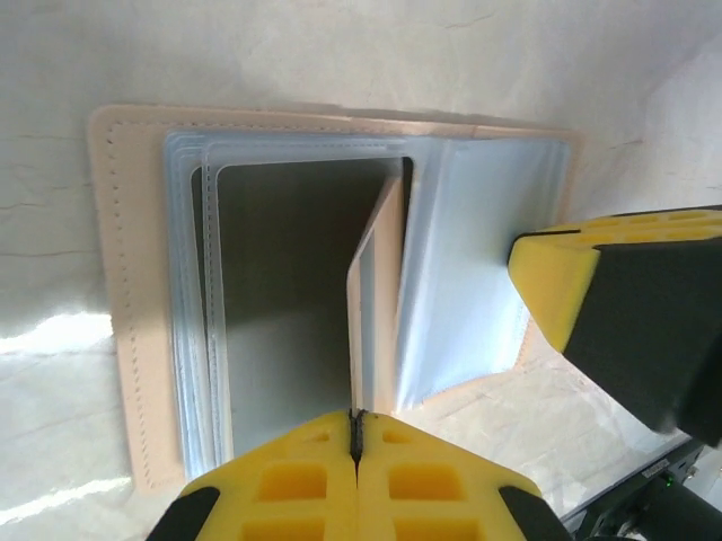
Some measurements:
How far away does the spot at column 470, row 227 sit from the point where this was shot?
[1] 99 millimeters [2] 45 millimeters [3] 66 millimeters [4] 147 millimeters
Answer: 4
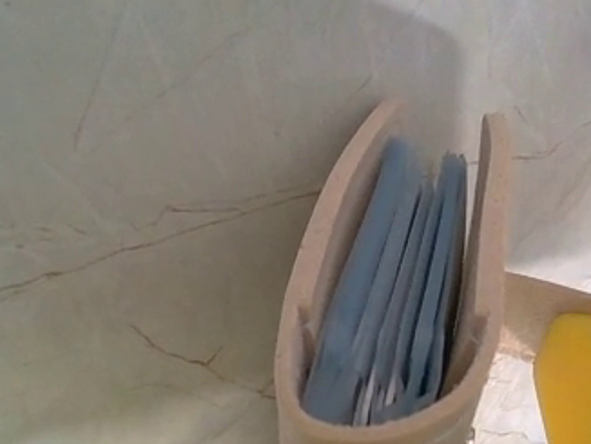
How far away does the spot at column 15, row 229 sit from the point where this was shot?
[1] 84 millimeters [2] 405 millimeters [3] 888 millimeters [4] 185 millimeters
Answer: 1
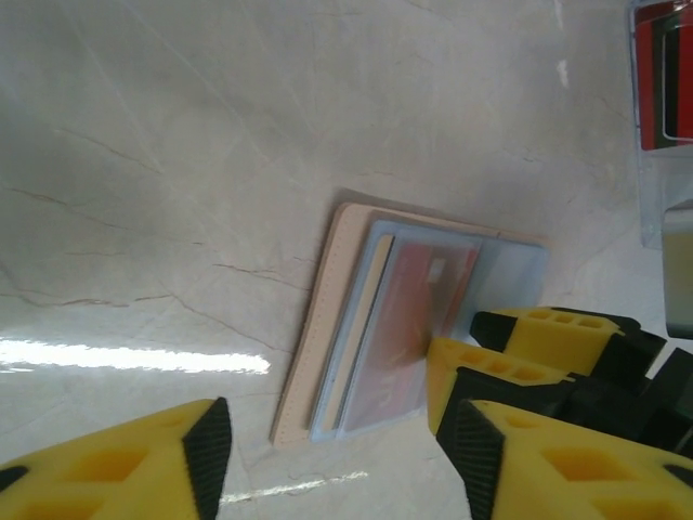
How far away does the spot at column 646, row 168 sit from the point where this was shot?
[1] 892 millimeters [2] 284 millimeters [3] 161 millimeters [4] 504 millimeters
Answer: 2
